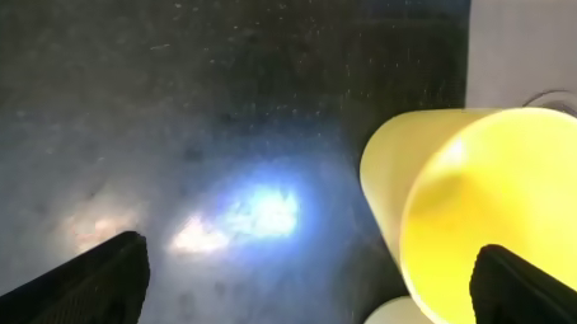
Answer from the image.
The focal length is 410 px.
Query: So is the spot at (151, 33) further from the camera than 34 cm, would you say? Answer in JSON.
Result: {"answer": false}
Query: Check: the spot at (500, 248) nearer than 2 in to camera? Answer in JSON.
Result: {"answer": false}
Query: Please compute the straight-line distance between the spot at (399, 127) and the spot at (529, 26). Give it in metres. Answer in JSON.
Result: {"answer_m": 0.099}
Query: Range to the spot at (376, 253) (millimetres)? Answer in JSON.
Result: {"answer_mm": 218}
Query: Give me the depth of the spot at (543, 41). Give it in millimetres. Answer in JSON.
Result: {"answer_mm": 212}
